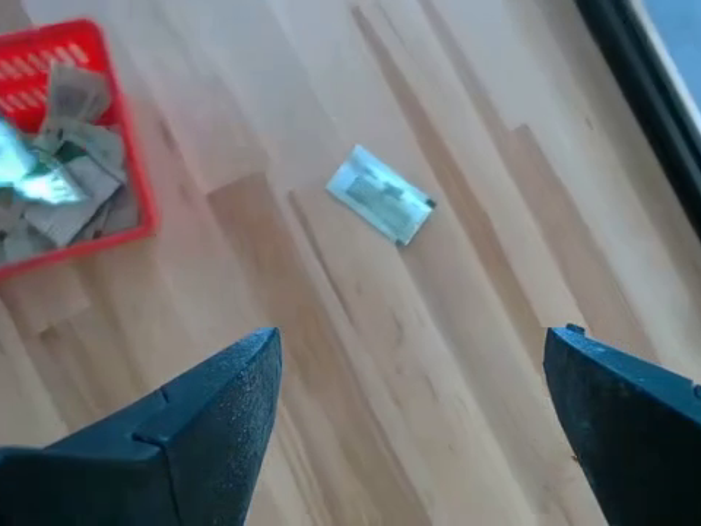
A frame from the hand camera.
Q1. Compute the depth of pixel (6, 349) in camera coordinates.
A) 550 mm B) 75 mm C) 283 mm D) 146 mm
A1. C) 283 mm

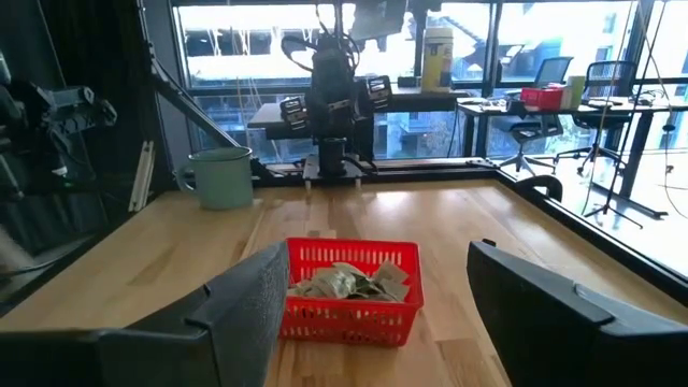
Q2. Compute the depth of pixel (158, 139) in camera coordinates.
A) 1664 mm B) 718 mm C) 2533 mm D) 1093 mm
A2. B) 718 mm

